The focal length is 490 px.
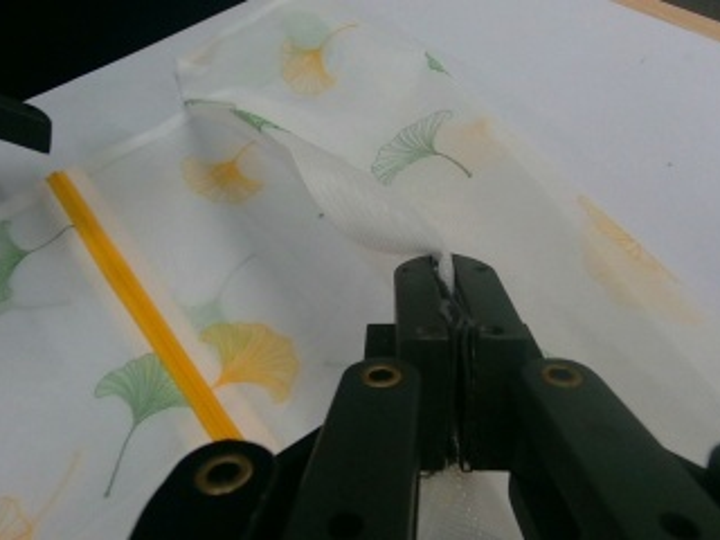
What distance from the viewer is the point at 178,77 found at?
362mm

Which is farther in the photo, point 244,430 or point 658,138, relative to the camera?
point 658,138

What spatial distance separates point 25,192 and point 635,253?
1.140ft

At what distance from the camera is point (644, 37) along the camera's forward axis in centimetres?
32.9

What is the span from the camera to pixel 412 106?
31.4cm

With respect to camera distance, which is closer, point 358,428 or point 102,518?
point 358,428

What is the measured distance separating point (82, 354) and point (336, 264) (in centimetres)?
12.7

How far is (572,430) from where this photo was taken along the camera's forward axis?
0.060 m

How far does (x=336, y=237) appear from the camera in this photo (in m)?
0.259

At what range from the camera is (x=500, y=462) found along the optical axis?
0.263ft

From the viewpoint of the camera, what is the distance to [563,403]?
0.065m

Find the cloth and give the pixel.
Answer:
[374,203]

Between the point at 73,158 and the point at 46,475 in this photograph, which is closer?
the point at 46,475

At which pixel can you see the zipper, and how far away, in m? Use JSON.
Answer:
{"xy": [138, 304], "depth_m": 0.252}

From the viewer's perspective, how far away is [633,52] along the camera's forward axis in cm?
32.1

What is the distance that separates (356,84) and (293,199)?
0.108m

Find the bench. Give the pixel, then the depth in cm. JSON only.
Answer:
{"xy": [709, 136], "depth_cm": 26.8}

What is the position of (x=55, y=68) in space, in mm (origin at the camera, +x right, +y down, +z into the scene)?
(-241, -160, 407)

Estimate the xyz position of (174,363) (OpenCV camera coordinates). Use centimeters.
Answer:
(-8.4, 4.3, 23.0)

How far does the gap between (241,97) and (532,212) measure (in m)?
0.210
